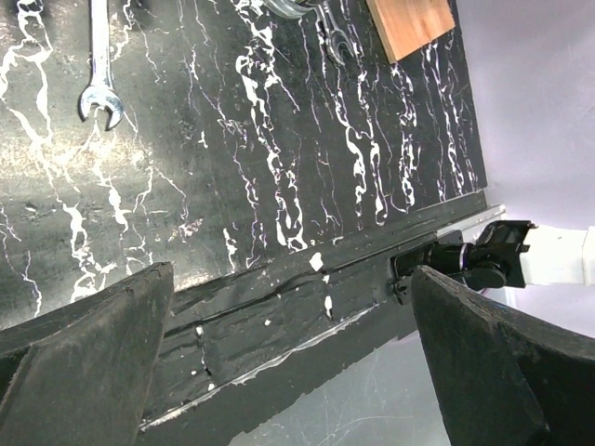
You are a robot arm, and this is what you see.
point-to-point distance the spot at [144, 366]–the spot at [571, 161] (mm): 803
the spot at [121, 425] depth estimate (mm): 107
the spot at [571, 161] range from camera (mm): 705
